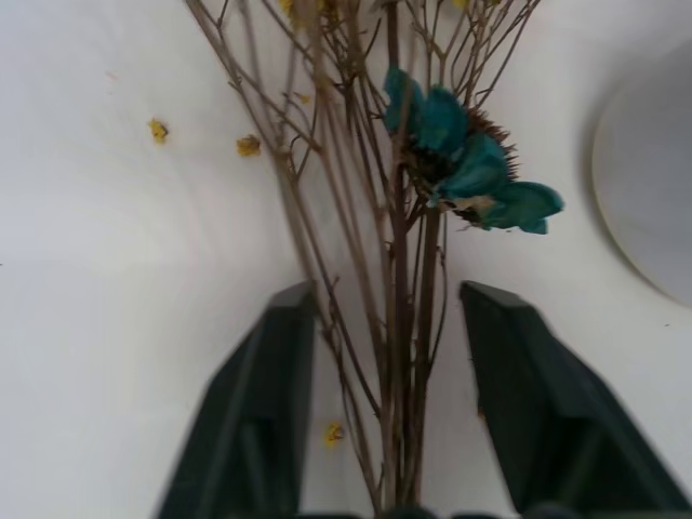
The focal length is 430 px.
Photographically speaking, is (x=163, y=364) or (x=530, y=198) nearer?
(x=530, y=198)

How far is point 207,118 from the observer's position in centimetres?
13.2

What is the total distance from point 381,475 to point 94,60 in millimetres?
148

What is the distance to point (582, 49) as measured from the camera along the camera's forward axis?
0.151 metres

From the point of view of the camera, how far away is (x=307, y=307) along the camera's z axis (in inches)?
4.20

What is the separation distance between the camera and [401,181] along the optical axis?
11.0 centimetres

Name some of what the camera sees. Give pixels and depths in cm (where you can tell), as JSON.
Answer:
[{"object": "white vase", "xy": [649, 195]}, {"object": "teal flower", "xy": [469, 173], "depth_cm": 9.5}, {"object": "yellow bouquet", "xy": [368, 270]}]

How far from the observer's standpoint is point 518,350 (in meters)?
0.076

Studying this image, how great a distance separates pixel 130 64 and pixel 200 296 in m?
0.078

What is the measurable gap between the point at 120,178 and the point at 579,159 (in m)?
0.146

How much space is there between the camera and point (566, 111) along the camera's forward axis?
14.6 centimetres

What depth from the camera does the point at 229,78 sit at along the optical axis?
0.134 metres

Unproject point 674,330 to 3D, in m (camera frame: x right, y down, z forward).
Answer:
(0.104, 0.022, 0.134)

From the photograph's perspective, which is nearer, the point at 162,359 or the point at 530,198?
the point at 530,198

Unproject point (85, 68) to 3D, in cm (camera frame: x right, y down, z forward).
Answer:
(-8.1, -6.0, 13.1)

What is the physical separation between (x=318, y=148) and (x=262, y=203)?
0.076ft

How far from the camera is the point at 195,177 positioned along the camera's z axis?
0.419ft
